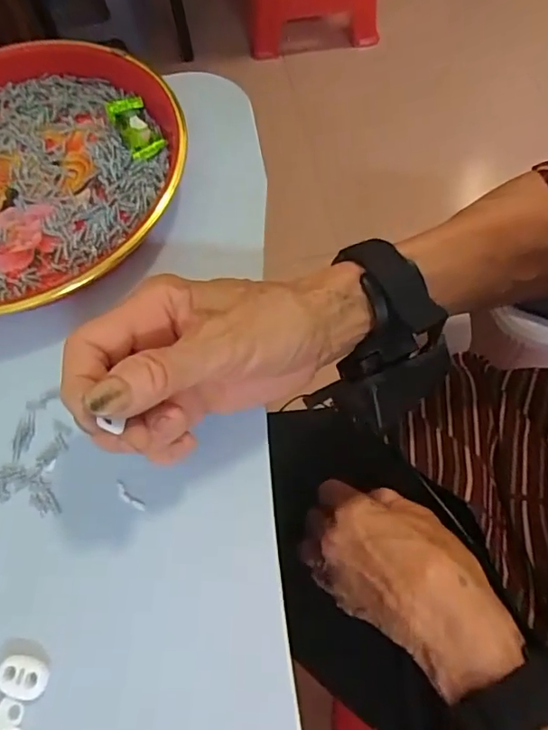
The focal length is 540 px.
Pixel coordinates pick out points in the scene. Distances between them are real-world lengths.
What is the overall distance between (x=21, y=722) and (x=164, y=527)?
0.092m

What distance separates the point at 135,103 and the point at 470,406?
1.026ft

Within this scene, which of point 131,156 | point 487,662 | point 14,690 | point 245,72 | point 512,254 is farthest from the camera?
point 245,72

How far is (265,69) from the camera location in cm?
154.5

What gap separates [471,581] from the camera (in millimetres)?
279

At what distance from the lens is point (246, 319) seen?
223 millimetres

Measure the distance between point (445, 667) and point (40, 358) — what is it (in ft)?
0.851

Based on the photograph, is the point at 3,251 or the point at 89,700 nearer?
the point at 89,700

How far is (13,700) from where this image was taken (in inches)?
8.90

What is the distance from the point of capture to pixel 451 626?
26.5 centimetres

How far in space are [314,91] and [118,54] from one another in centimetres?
153.8

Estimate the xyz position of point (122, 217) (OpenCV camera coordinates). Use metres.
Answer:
(-0.095, -0.092, 0.324)

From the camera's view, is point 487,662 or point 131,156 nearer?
point 487,662

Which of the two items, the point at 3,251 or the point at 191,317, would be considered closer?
the point at 191,317

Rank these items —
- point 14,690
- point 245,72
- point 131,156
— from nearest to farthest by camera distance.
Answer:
point 14,690 < point 131,156 < point 245,72

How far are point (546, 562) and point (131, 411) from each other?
0.857 ft

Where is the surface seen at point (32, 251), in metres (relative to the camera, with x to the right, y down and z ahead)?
(-0.149, -0.070, 0.320)

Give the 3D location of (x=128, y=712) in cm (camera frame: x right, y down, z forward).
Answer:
(-6.0, 14.2, 22.7)

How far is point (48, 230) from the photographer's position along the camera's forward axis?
1.064 ft

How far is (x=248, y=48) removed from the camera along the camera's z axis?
1.999m

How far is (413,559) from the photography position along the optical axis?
28.7 cm

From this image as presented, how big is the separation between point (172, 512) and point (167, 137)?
9.53 inches

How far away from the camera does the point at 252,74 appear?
1.543 m
